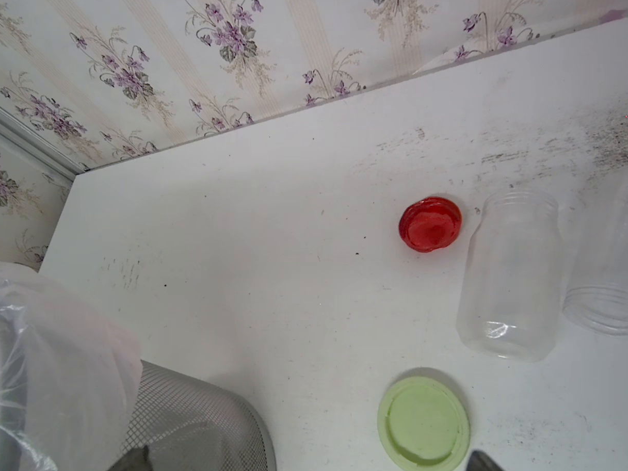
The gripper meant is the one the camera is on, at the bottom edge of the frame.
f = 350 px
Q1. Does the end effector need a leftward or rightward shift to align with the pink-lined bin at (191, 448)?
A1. left

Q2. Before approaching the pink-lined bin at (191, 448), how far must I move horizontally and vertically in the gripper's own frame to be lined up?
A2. left: 9 centimetres / down: 14 centimetres

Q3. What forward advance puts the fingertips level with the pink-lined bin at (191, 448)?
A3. 12 centimetres

